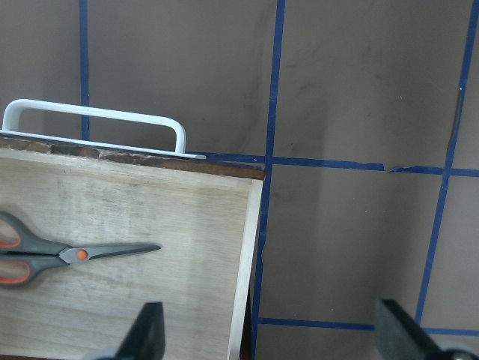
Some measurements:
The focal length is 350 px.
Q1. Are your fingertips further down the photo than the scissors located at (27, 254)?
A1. Yes

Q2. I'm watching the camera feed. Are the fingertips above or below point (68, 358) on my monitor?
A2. Above

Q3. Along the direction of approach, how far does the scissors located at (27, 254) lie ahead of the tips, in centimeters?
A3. About 18.7 centimeters

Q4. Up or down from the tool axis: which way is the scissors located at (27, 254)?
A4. Down

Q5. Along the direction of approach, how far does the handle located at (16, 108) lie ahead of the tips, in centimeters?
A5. About 15.7 centimeters

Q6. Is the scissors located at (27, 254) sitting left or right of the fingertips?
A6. Left

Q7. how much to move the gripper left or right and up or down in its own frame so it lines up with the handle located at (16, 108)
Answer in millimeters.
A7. 212 millimeters left and 108 millimeters up

